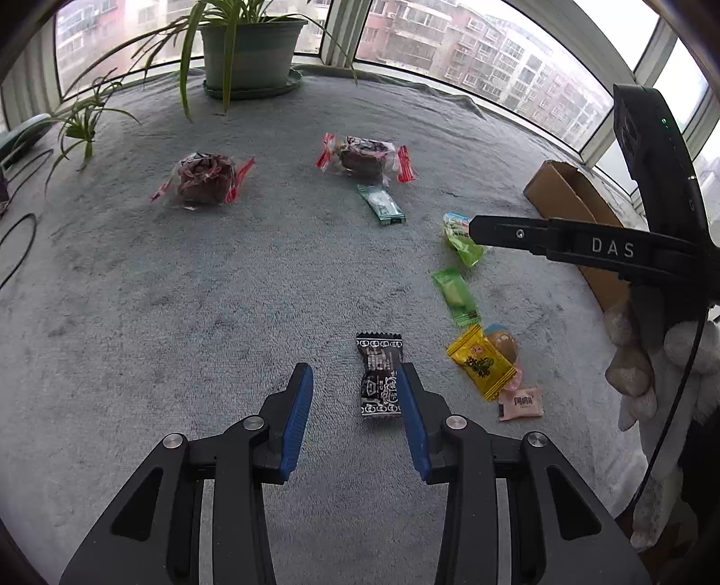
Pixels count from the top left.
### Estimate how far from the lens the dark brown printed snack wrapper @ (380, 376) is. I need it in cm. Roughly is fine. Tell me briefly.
The dark brown printed snack wrapper @ (380, 376) lies at roughly 14 cm from the camera.

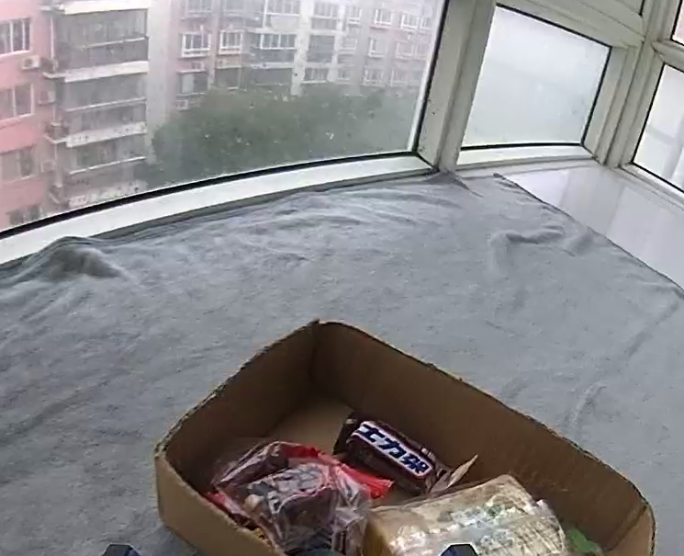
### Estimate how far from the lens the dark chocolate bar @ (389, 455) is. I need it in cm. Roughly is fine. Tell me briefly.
The dark chocolate bar @ (389, 455) lies at roughly 34 cm from the camera.

